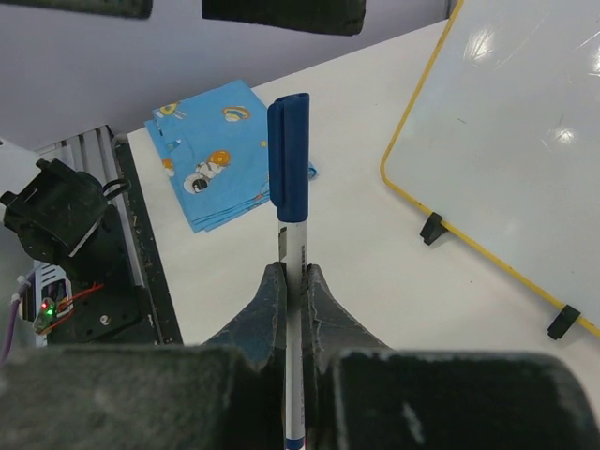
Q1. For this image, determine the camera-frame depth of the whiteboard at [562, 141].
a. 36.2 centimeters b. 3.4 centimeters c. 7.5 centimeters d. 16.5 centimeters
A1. a

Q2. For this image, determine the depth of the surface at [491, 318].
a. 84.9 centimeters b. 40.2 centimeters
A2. b

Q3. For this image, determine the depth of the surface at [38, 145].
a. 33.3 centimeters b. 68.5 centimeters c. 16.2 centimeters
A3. b

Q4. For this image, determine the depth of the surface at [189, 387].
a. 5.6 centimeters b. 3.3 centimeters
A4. b

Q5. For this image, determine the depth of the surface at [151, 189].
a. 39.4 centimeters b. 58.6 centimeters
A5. b

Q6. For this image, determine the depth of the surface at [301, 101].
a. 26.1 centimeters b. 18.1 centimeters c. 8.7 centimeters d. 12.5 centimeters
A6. d

